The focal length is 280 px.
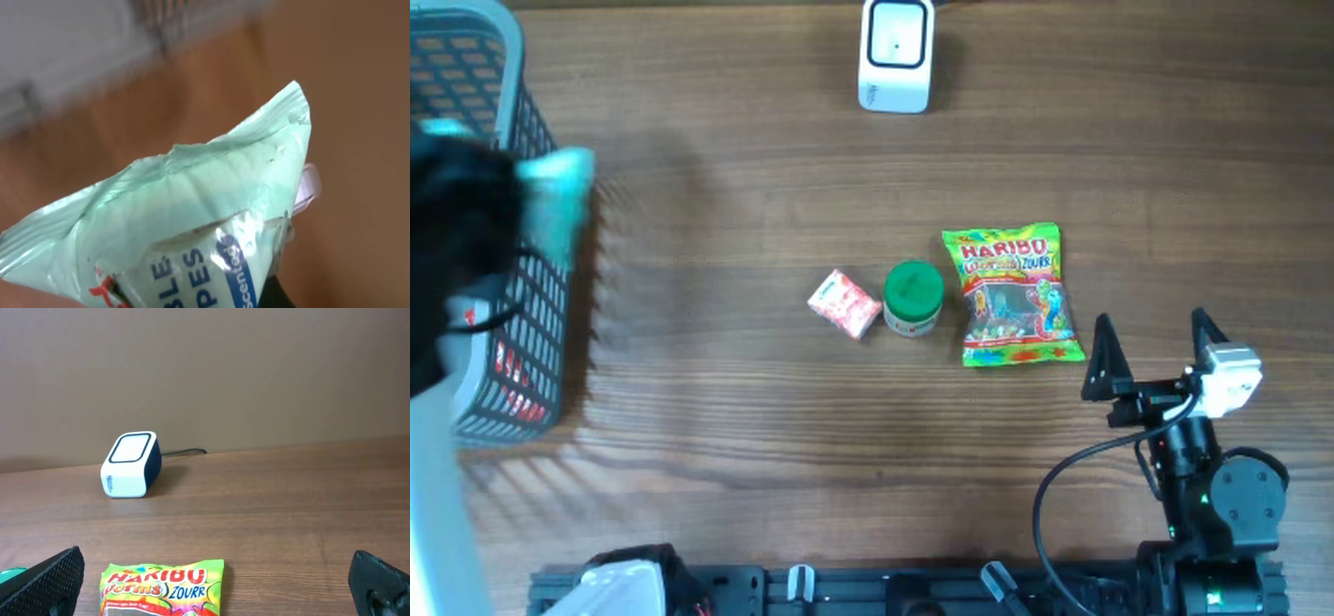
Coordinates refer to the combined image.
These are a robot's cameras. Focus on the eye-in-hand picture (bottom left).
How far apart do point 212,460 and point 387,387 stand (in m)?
0.38

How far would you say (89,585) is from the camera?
1.137 ft

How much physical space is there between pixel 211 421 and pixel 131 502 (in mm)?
241

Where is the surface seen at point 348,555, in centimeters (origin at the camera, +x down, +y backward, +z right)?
(11.0, -31.6, 16.8)

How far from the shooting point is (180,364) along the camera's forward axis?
0.56 metres

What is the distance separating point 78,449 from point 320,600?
0.63 meters

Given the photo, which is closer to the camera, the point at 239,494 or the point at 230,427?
the point at 239,494

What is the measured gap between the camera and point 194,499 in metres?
0.48

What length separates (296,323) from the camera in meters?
0.50

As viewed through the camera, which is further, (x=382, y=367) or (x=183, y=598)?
(x=382, y=367)

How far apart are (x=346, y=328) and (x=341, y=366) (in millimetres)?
67

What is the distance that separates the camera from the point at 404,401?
530mm

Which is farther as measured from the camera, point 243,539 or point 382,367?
point 382,367

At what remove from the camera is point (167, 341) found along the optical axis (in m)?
0.55

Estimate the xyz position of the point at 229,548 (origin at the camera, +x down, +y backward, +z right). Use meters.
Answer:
(0.112, -0.362, 0.032)

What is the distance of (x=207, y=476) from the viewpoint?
54.8cm

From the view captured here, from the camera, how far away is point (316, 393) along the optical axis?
550 mm
